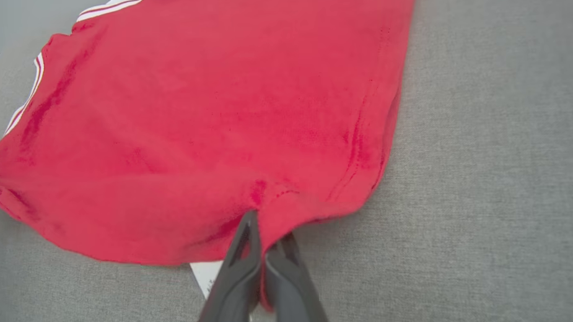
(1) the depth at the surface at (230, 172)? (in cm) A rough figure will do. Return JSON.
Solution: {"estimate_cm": 18}
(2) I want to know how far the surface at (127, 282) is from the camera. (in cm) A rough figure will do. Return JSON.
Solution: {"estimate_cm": 19}
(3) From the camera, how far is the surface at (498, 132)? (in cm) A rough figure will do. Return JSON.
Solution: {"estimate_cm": 16}
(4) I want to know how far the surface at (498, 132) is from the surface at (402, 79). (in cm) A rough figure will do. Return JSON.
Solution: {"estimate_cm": 6}
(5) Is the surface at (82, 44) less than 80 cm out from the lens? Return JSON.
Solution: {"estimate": true}
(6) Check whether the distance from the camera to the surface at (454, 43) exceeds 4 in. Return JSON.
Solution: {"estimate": true}
